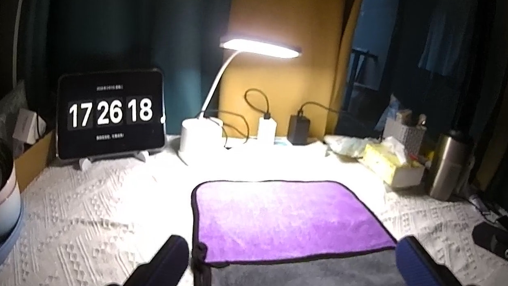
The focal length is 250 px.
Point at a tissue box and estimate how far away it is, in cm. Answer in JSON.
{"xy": [379, 159], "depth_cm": 52.9}
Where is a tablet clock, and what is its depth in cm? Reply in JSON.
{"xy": [107, 113], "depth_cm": 40.1}
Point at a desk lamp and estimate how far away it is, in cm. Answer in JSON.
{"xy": [200, 133], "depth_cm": 48.2}
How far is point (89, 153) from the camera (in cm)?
37.7
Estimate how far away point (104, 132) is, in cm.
39.7
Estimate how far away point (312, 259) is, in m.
0.299
